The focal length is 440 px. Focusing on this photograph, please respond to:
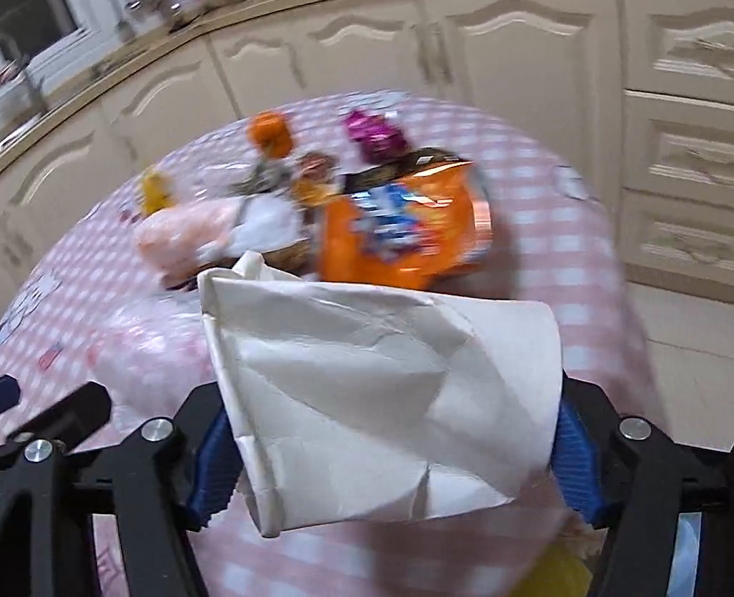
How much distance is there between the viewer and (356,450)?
95mm

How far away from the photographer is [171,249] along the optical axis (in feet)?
0.890

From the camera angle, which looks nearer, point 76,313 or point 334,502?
point 334,502

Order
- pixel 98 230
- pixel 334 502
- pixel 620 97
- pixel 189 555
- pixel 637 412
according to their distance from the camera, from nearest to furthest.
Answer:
pixel 189 555, pixel 334 502, pixel 637 412, pixel 98 230, pixel 620 97

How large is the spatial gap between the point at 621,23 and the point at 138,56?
1251 millimetres

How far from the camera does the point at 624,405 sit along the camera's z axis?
0.177 meters

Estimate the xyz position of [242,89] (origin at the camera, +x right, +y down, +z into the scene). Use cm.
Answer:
(-41.4, -65.9, 127.1)

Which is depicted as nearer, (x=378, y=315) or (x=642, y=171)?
(x=378, y=315)

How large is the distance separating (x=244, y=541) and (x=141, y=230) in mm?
206

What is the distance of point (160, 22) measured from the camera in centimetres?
148.4

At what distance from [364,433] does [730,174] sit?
89.0cm

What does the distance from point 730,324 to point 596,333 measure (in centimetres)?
98.0

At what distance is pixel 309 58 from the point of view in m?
1.021

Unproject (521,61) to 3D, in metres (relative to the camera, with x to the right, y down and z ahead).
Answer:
(0.295, -0.447, 0.721)

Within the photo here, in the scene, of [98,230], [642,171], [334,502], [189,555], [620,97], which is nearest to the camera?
[189,555]

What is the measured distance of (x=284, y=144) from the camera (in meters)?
0.297

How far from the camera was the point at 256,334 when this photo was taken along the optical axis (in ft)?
0.322

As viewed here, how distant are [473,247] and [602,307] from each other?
7.0 cm

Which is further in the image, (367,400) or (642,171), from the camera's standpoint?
(642,171)

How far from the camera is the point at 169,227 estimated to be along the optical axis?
0.884ft

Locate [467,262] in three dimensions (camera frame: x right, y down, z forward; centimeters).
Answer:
(4.5, -1.6, 19.4)

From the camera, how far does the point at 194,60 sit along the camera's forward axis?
1.184 meters

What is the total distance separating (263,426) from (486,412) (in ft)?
0.160
